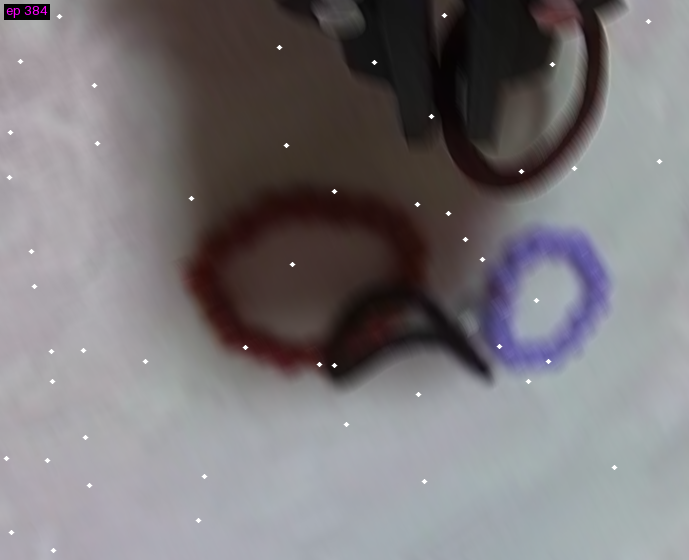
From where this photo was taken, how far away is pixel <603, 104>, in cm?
17.3 centimetres

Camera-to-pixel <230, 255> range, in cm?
15.4 centimetres

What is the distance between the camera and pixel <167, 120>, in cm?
13.3 centimetres

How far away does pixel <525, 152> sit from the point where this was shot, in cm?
17.0 centimetres

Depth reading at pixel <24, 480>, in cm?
16.2 centimetres

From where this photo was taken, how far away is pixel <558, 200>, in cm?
18.3 centimetres

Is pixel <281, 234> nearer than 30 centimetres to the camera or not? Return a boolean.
true

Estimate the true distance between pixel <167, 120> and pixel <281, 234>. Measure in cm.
4.4 centimetres

